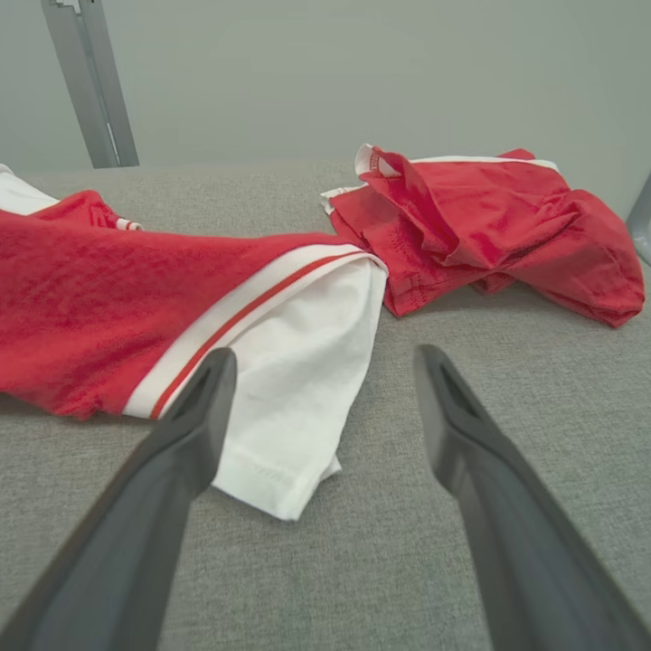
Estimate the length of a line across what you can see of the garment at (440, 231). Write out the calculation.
Physical size: about 17.9 cm
Edges: (334, 226), (631, 241)
Size in pixels = sqrt((631 - 334)^2 + (241 - 226)^2) = 297 px
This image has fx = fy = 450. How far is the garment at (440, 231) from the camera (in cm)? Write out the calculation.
Depth = focal length * physical size / size in pixels = 450 * 17.9 / 297 = 27.1 cm
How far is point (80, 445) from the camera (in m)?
0.194
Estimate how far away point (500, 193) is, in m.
0.268
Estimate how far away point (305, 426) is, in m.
0.189
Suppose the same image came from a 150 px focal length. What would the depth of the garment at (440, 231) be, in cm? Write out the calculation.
Depth = focal length * physical size / size in pixels = 150 * 17.9 / 297 = 9.0 cm
